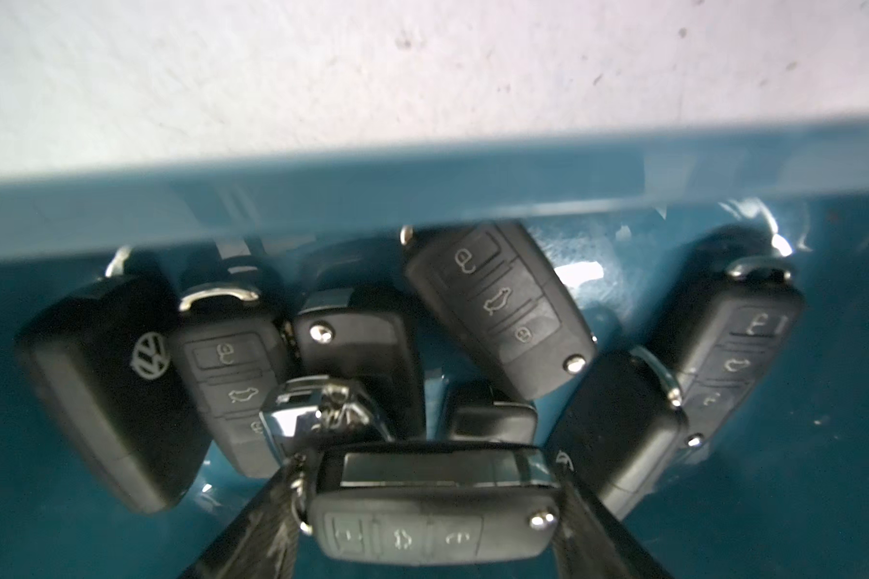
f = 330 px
Rotate this picture by 180°. Which side is the black car key at pixel 482,276 on relative to the slim fob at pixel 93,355, left or right?
Answer: Left.
If a reach ended at the black car key at pixel 482,276 instead of the slim fob, which way must the arm go to fix it, left or right?
Answer: Left.
